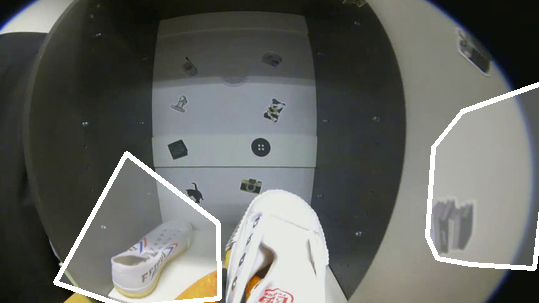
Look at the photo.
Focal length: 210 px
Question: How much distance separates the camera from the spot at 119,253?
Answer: roughly 20.4 centimeters

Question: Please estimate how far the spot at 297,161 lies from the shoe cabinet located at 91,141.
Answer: roughly 36.5 centimeters

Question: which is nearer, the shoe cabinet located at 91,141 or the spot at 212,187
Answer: the shoe cabinet located at 91,141

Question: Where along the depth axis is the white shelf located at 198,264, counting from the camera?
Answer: roughly 26.9 centimeters

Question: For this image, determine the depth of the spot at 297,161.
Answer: roughly 42.2 centimeters

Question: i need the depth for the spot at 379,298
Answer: roughly 13.5 centimeters

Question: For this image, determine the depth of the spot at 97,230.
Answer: roughly 17.3 centimeters

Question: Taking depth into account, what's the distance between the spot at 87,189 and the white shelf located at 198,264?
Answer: roughly 21.8 centimeters

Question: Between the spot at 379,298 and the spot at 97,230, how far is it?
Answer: roughly 34.7 centimeters

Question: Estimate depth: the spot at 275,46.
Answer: roughly 40.2 centimeters

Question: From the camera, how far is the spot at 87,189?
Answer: roughly 17.2 centimeters

